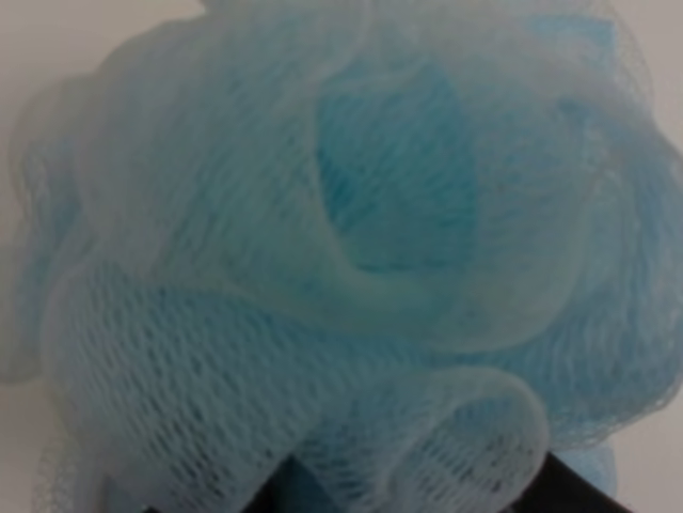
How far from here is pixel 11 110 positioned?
0.819 ft

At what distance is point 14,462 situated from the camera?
0.790ft

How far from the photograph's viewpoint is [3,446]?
24.0 cm

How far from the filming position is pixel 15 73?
9.84 inches
